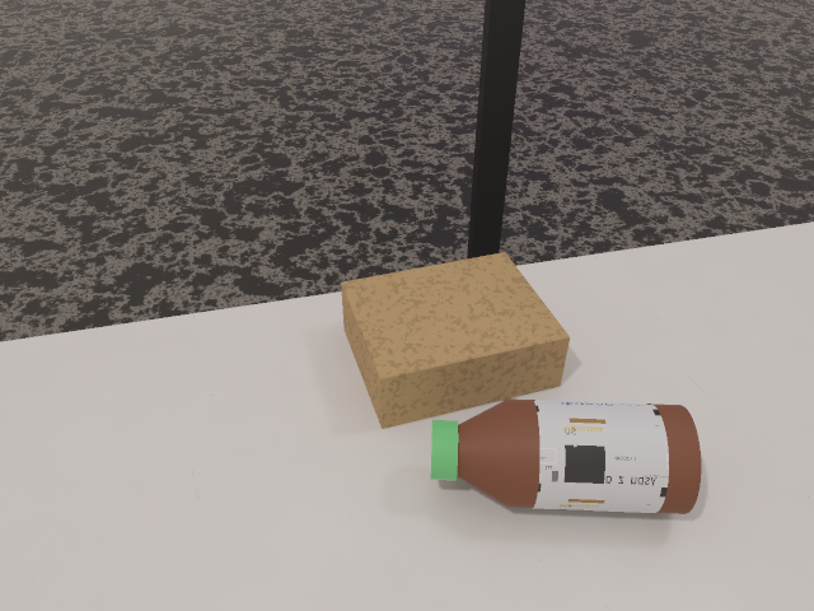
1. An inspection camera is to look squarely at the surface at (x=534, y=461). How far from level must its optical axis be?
42°
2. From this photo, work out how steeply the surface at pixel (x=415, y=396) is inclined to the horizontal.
90°
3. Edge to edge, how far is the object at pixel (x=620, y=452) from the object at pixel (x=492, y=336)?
0.029 metres
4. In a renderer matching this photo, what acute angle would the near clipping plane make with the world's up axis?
39°
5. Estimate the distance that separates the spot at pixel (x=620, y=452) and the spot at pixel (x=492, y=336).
0.104 metres
